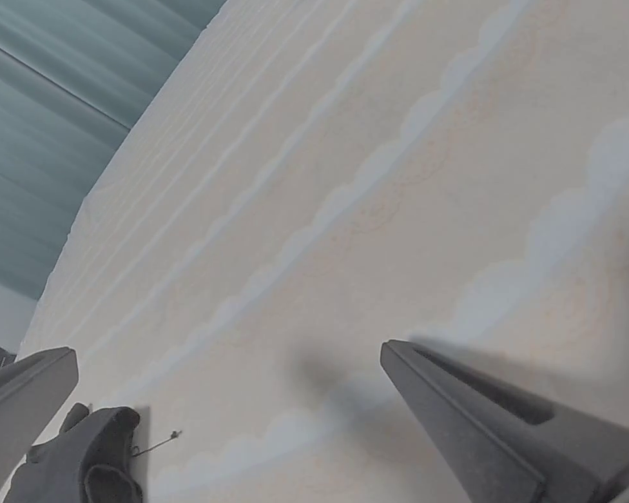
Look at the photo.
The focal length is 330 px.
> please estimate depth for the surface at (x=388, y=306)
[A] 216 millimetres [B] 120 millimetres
[B] 120 millimetres
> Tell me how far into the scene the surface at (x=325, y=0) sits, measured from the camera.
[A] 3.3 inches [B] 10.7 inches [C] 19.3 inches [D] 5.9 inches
[B] 10.7 inches
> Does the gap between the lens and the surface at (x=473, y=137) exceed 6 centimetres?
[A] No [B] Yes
[B] Yes
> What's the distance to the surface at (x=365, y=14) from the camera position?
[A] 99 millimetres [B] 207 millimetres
[B] 207 millimetres
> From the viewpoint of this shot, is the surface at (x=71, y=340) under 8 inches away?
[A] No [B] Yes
[A] No
